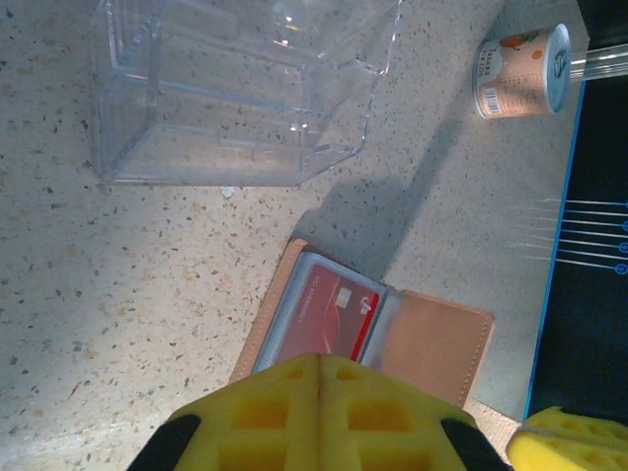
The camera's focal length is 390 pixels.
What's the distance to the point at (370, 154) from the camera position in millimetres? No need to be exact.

262 mm from the camera.

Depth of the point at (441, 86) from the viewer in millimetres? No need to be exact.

Close to 319 mm.

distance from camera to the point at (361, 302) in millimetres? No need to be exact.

230 mm.

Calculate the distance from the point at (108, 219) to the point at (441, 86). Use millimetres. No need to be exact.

About 279 mm, straight-line.

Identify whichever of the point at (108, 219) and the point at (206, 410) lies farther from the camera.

The point at (108, 219) is further.

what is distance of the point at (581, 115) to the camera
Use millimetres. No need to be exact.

686 mm, roughly.

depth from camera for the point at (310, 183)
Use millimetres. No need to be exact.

It's roughly 225 mm from the lens.

